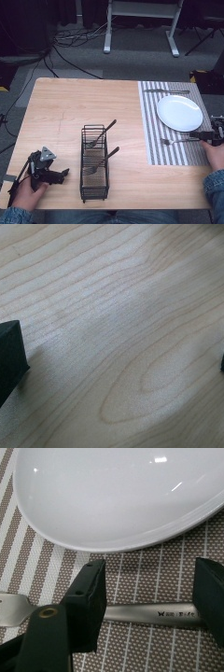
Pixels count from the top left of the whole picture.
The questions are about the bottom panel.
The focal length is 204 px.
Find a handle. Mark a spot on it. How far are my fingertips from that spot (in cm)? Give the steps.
Where the fingertips would meet: at (150, 571), depth ~ 11.2 cm
Handle: at (156, 615), depth ~ 10.8 cm
Ahead = object depth - fingertip depth = 10.8 - 11.2 = -0.4 cm
Right of the fingertips ~ 0.3 cm
Down from the fingertips ~ 2.3 cm
Total distance = sqrt(ahead**2 + right**2 + down**2) = sqrt((-0.4)**2 + 0.3**2 + 2.3**2) = 2.4 cm
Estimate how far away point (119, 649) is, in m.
0.115
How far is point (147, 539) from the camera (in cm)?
10.8
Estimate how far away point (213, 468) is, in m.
0.125
